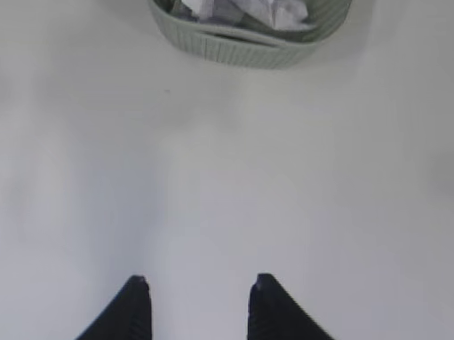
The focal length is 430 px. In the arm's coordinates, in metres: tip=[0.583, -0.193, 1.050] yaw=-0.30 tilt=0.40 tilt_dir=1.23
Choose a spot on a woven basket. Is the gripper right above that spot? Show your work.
Woven basket: pixel (220, 43)
Spot straight below the gripper: (185, 217)
Error right in the image ~ 0.025 m
Error up in the image ~ 0.131 m
Image right, in the arm's axes = (cos(yaw), sin(yaw)) = (cos(-0.30), sin(-0.30)) = (0.955, -0.296)
Image up, in the arm's axes = (-sin(yaw), cos(yaw)) = (0.296, 0.955)
Move = error right * image right + error up * image up = 0.025 * (0.955, -0.296) + 0.131 * (0.296, 0.955) = (0.063, 0.118) m
New position = tip + move = (0.583, -0.193) + (0.063, 0.118) = (0.646, -0.075) m
Length of the move = sqrt(0.063**2 + 0.118**2) = 0.134 m
Lined up (within 0.02 m)? 0.134 >= 0.02, so no
